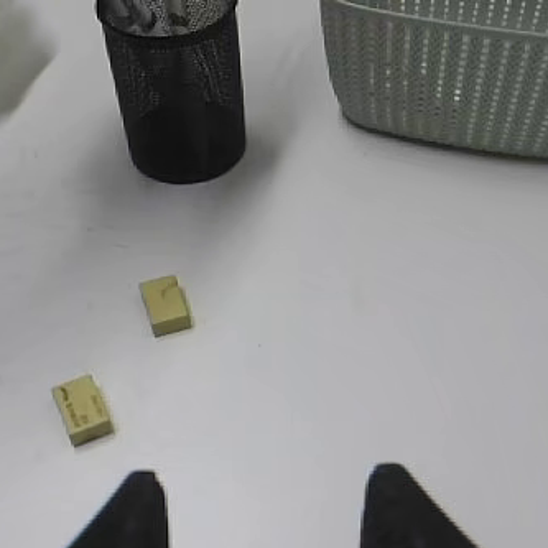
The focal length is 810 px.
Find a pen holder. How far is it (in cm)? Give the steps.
Position in the image: (173, 92)
Edge pixels: (117, 93), (242, 86)
Size in pixels = √((242 - 117)² + (93 - 86)²) = 125 px
Actual size ≈ 7.3 cm
Depth = focal length · actual size / size in pixels = 810 · 7.3 / 125 = 47.3 cm
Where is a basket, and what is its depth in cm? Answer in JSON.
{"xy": [492, 65], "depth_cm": 45.2}
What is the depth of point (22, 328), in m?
0.431
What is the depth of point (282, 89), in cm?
55.6
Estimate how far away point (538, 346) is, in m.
0.408
